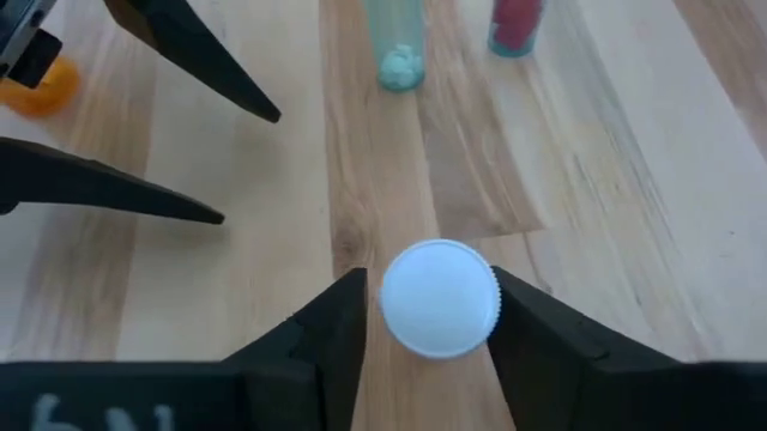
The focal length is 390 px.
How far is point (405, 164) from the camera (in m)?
0.169
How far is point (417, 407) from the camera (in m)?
0.132
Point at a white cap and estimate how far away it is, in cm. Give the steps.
Location: (438, 298)
Opposite edges: (413, 244), (467, 352)
Apparent size = sqrt((467 - 413)**2 + (352 - 244)**2) = 121 px
True size ~ 2.5 cm
Depth = focal length * true size / apparent size = 390 * 2.5 / 121 = 8.1 cm
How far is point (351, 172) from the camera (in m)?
0.171
